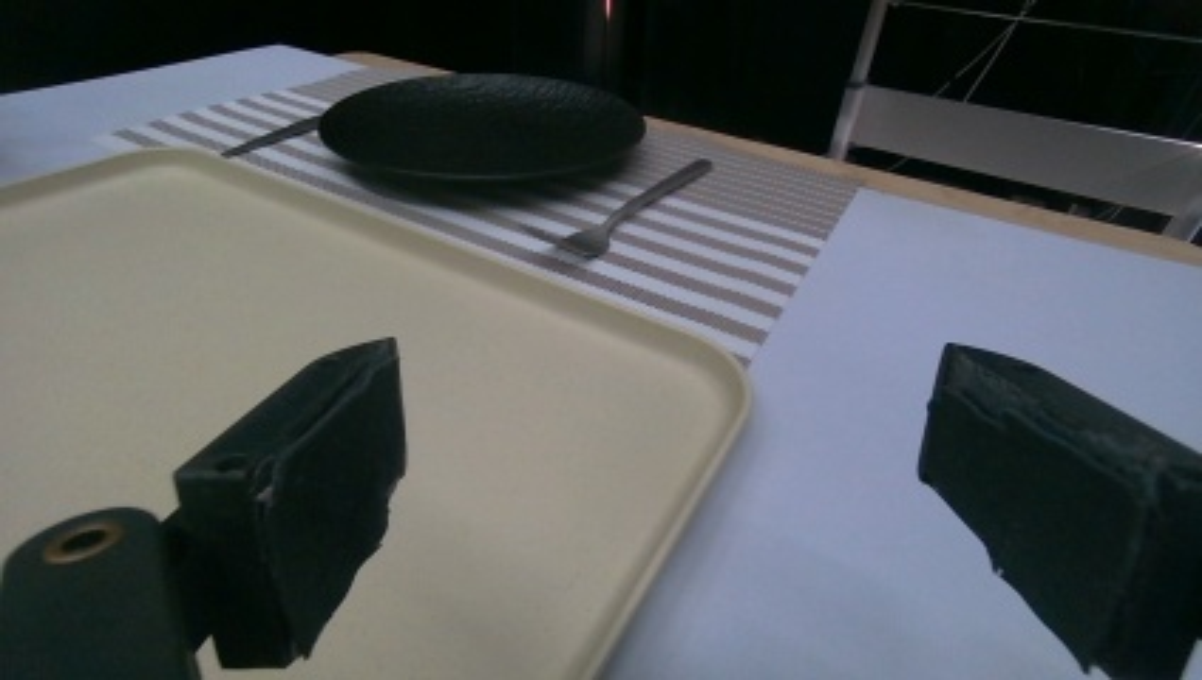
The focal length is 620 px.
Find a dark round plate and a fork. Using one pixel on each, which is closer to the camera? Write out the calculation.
Dark round plate: pixel (477, 128), depth ≈ 42.7 cm
Fork: pixel (625, 213), depth ≈ 34.6 cm
Compare the depths: 34.6 < 42.7
Closer to the camera: fork
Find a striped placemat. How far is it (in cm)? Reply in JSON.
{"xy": [738, 247], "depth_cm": 32.7}
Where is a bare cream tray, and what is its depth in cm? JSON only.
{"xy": [174, 298], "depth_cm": 26.0}
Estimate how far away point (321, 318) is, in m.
0.254
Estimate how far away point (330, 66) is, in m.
0.572
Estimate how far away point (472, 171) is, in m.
0.364
